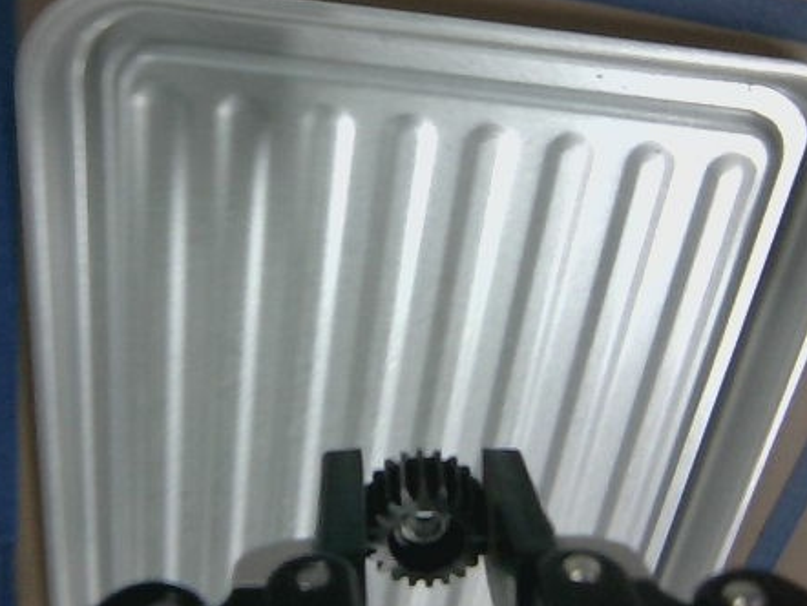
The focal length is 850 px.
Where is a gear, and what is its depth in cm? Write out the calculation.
Position in the image: (426, 513)
Endpoints: (425, 455), (425, 583)
Apparent size = 583 − 455 = 128 px
Real size ≈ 2.1 cm
Distance from the camera = focal length × real size / apparent size = 850 × 2.1 / 128 = 13.9 cm
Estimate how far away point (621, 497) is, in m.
0.26
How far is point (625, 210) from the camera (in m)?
0.22
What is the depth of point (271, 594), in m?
0.11
